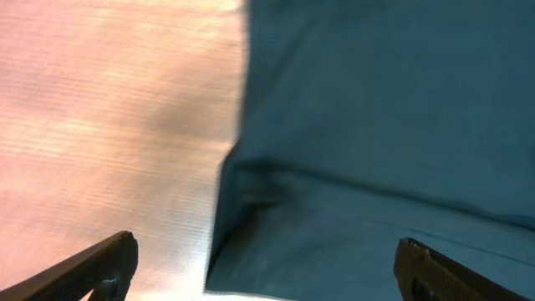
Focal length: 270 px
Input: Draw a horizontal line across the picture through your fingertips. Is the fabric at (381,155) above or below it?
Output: above
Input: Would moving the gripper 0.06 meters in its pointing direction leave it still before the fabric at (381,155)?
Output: yes
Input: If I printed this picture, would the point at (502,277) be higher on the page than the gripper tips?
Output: no
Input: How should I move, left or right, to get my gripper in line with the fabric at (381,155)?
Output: right
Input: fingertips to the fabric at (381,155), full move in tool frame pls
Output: 0.101 meters right / 0.038 meters down / 0.146 meters forward
